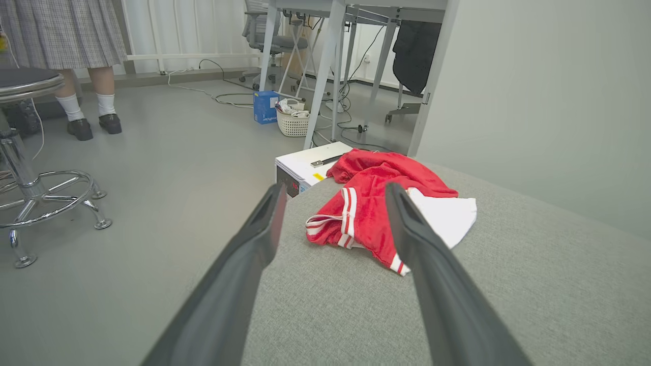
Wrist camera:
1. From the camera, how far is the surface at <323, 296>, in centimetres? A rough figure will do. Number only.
25
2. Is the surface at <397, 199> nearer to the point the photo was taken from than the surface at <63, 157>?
Yes
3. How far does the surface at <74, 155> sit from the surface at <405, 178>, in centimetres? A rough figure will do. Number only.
157
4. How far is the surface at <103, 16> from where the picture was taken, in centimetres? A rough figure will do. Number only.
105
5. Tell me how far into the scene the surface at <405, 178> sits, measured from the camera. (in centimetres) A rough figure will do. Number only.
36
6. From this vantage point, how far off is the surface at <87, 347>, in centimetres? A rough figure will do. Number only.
49
